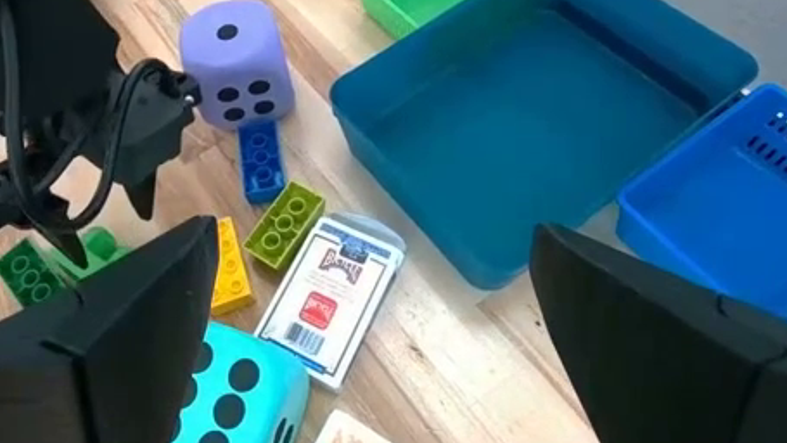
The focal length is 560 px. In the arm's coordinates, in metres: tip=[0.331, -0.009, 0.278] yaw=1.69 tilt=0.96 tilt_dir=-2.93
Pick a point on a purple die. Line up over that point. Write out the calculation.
Purple die: pixel (230, 61)
Where the gripper would land: (401, 437)
Offset right in the image ≈ -0.108 m
Offset up in the image ≈ 0.244 m
Image right, in the arm's axes = (cos(yaw), sin(yaw)) = (cos(1.69), sin(1.69)) = (-0.119, 0.993)
Image up, in the arm's axes = (-sin(yaw), cos(yaw)) = (-0.993, -0.119)
Move = offset right · image right + offset up · image up = -0.108 · (-0.119, 0.993) + 0.244 · (-0.993, -0.119) = (-0.229, -0.136) m
Target = tip + move = (0.331, -0.009) + (-0.229, -0.136) = (0.102, -0.145) m
Distance to move = √((-0.229)² + (-0.136)²) = 0.266 m
Lined up already (within 0.02 m)? 0.266 ≥ 0.02, so no
